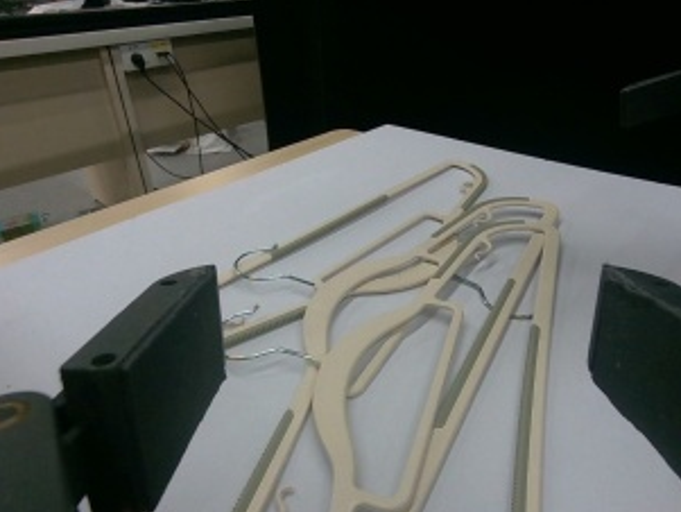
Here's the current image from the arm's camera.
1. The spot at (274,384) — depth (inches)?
About 11.4in.
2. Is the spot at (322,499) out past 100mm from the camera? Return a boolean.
True
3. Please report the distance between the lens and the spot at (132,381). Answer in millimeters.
About 67mm.
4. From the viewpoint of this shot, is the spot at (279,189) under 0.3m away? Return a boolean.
False
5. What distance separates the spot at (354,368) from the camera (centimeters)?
It's roughly 29.5cm from the lens.
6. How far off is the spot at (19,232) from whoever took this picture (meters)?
Depth: 1.753m.
